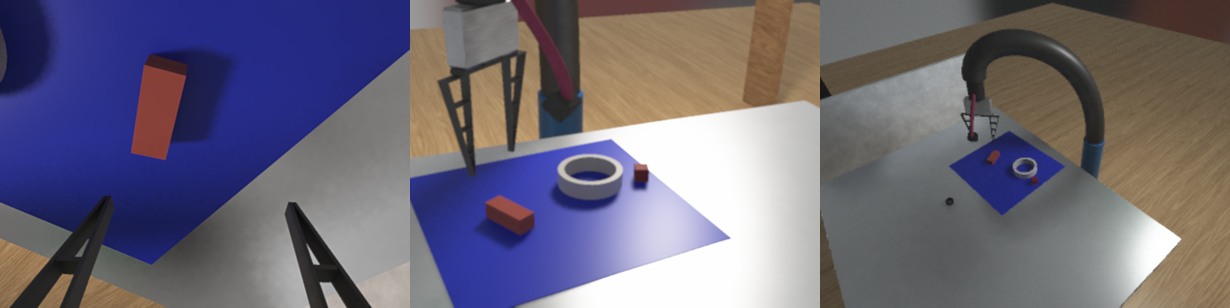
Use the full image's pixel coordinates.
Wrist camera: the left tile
Input: How far the fingers are from the block at (158, 106)?
Output: That's about 8.2 centimeters.
